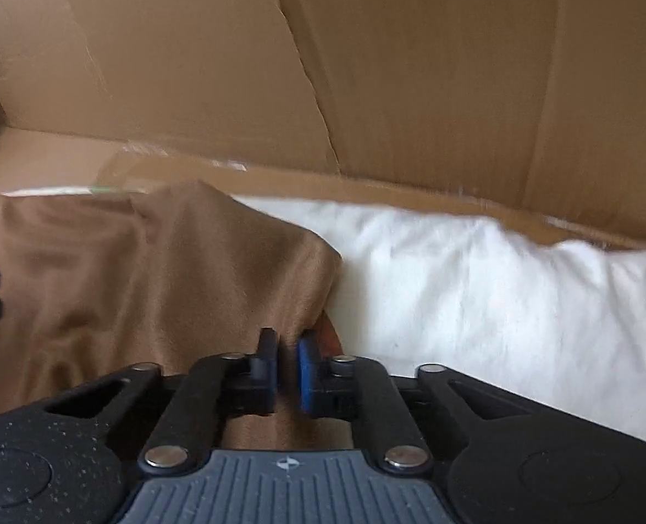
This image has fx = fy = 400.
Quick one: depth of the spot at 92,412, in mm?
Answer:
69
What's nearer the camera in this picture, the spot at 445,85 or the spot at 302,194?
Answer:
spot at 445,85
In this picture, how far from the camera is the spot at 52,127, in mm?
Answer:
367
